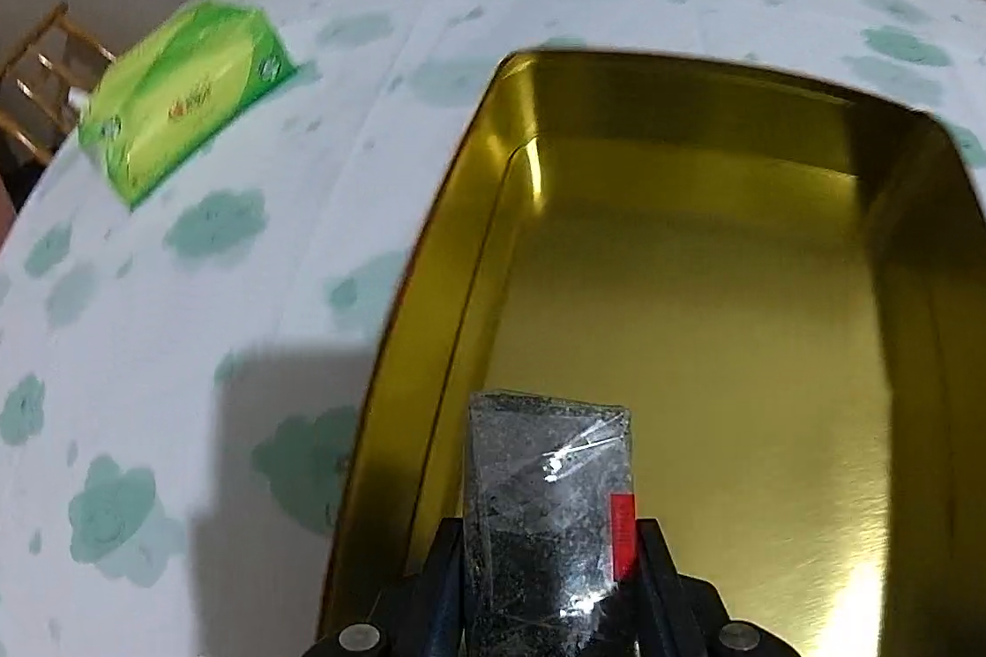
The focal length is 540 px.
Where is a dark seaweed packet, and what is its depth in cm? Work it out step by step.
Location: (545, 464)
Opposite edges: (464, 540), (613, 536)
Size in pixels = sqrt((613 - 464)^2 + (540 - 536)^2) = 149 px
Actual size: about 3.0 cm
Distance from the camera = focal length * actual size / size in pixels = 540 * 3.0 / 149 = 10.9 cm
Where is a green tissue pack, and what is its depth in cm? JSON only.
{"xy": [212, 57], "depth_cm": 22.0}
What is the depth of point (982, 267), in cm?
13.3
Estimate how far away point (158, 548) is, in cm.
16.4
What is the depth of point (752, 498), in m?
0.16
